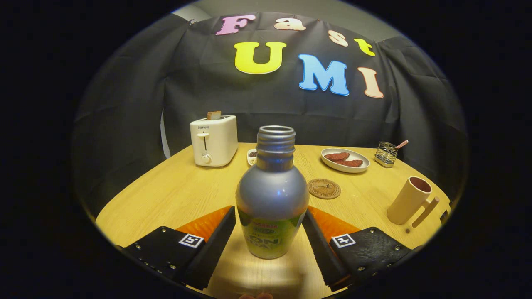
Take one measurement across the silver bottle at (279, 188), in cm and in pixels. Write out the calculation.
True span ~ 5.8 cm
Endpoints: (235, 199), (306, 183)
Apparent span = sqrt((306 - 235)**2 + (199 - 183)**2) = 73 px
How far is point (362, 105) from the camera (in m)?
0.70
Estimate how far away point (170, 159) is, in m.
0.46
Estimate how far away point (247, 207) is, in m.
0.10
